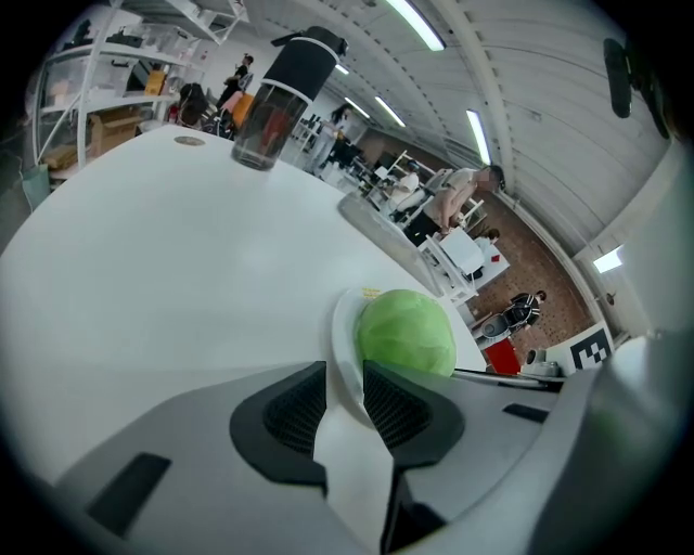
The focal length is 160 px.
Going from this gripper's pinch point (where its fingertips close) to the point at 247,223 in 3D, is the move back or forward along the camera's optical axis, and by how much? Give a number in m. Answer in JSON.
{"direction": "forward", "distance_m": 0.043}

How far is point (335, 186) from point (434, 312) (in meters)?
3.808

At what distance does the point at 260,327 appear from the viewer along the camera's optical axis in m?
0.103

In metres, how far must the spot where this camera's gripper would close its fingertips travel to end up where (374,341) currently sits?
0.019

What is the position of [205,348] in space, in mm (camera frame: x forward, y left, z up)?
(73, 80, -41)

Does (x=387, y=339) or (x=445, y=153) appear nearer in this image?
(x=387, y=339)

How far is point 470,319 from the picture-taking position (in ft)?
9.546

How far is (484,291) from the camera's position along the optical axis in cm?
282.9

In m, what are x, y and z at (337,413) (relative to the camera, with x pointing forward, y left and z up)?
(0.095, 0.005, -0.094)

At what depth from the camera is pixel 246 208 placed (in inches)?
6.49

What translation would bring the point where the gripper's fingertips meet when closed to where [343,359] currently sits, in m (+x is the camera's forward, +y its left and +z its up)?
(0.009, 0.009, -0.010)

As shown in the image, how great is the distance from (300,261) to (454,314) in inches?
18.05

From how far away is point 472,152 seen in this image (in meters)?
2.496

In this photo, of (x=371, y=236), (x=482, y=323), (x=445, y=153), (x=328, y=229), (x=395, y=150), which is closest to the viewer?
(x=328, y=229)

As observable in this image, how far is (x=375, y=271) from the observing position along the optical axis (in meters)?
0.261

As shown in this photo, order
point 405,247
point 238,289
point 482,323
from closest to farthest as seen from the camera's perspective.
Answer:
point 238,289
point 405,247
point 482,323

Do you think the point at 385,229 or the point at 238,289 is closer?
the point at 238,289

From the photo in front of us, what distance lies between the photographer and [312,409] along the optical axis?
83mm

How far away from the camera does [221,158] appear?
0.628ft

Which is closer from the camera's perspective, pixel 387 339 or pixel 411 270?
pixel 387 339

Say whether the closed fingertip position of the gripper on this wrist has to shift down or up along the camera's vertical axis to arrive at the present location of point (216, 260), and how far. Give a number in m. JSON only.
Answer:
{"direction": "up", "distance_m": 0.067}

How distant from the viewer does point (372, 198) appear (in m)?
4.916

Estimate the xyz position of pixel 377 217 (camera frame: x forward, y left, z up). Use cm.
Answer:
(51.3, -10.7, 20.0)

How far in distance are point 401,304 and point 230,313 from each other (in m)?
0.125

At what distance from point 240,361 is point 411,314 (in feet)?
0.395

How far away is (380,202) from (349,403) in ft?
17.366

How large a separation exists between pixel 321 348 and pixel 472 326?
3621 mm
